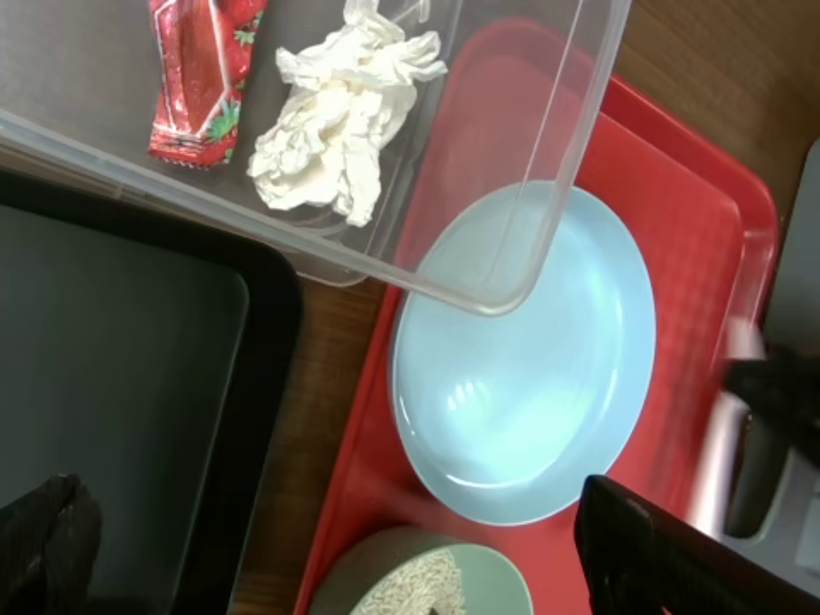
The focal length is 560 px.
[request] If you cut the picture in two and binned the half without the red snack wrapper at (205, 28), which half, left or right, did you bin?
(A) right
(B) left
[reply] A
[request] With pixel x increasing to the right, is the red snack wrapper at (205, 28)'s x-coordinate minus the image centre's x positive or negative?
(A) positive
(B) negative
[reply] B
